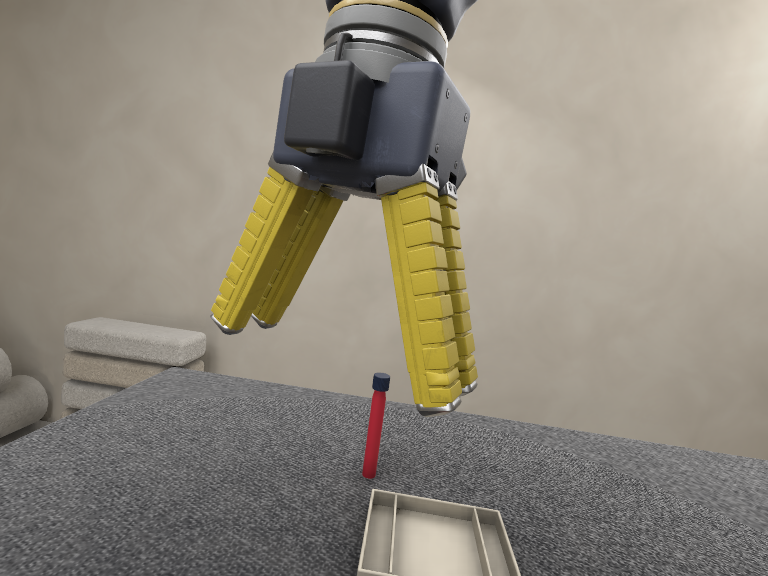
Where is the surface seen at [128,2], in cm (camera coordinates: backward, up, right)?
(-175.2, 133.5, -119.5)

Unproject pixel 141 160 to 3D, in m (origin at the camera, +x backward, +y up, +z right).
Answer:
(-1.814, 0.617, -1.174)

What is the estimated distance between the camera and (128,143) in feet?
5.944

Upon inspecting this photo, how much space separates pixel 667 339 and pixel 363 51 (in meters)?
2.031

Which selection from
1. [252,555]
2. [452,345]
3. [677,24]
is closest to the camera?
[452,345]

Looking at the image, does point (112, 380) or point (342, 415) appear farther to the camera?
point (112, 380)

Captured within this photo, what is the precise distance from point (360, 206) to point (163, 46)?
119.2cm

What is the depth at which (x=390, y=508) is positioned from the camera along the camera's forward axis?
0.527 meters

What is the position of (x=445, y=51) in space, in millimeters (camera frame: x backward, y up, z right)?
(-187, 118, 31)

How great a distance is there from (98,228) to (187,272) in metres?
0.502

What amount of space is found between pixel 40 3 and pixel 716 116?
3.124 meters

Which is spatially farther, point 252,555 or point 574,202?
point 574,202

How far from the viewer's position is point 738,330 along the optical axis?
5.472 ft

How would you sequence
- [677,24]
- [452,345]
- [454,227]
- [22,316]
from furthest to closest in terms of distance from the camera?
[22,316] > [677,24] > [454,227] > [452,345]

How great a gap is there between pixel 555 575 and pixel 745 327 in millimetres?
1858

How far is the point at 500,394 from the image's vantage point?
177.8cm

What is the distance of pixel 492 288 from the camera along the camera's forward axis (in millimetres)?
1737

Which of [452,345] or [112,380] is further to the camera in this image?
[112,380]

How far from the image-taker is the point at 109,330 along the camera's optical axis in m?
1.597

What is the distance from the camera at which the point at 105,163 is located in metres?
1.830

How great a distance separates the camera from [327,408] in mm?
829

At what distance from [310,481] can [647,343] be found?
5.686 ft

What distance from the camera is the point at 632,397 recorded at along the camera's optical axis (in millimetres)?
1730
